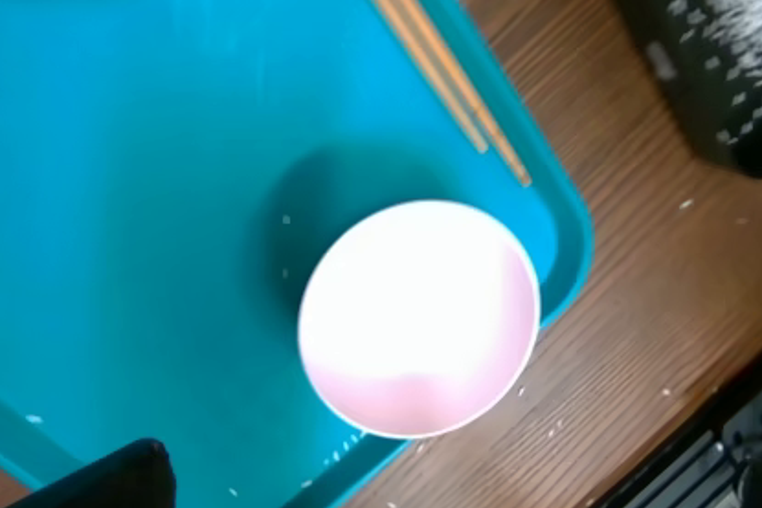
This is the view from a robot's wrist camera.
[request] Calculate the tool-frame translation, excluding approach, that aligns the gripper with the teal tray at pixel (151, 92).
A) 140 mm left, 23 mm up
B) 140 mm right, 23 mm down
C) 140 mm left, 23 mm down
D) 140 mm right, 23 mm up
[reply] A
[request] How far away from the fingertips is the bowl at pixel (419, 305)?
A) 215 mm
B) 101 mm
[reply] A
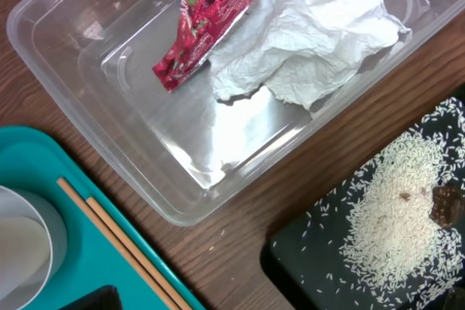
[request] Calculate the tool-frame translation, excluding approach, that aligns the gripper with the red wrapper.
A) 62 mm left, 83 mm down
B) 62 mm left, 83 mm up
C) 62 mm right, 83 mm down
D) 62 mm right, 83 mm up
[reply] B
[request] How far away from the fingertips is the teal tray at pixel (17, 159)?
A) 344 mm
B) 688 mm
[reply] A
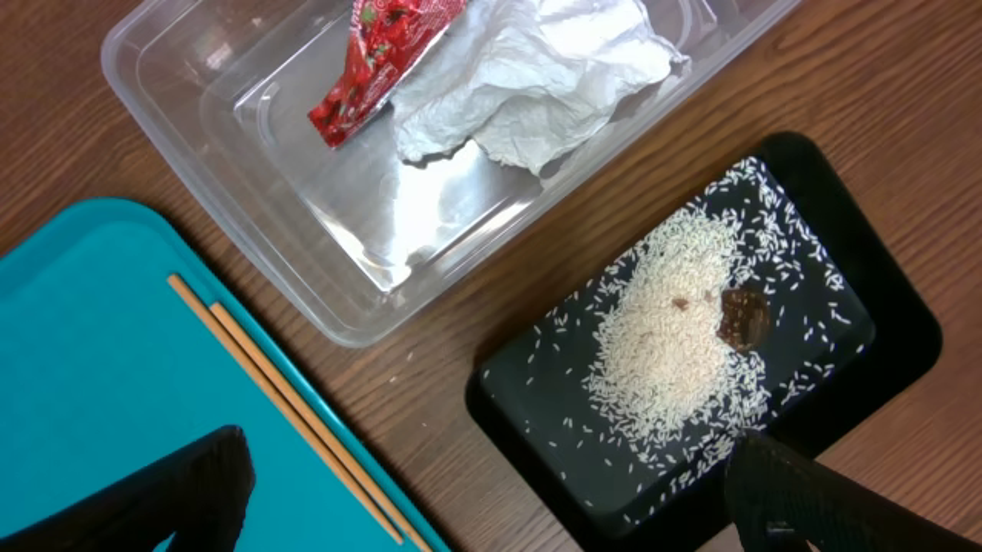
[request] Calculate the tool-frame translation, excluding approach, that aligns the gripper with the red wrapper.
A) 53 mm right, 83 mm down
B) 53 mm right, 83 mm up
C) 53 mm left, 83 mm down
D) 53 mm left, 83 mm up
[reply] D
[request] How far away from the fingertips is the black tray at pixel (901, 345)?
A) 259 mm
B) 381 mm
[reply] B
